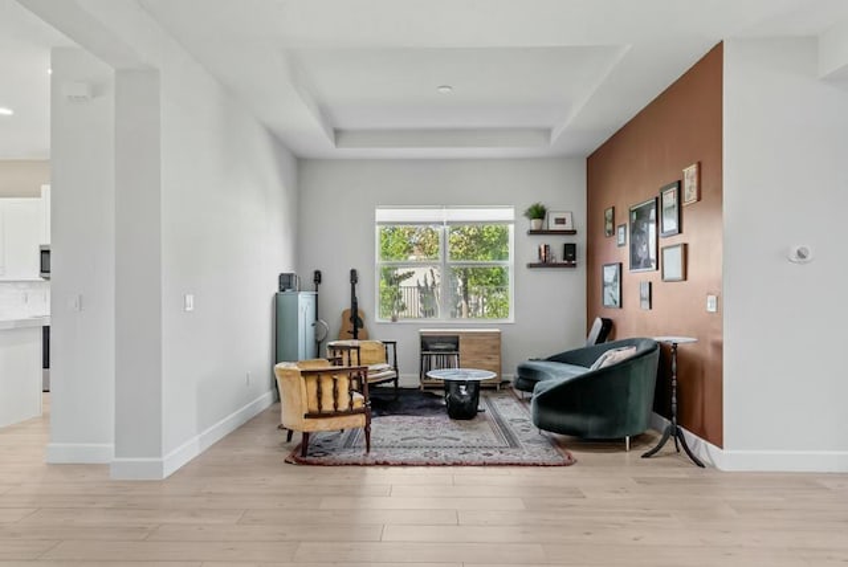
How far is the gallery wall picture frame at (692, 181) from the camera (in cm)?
438.7
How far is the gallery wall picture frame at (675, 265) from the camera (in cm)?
467.6
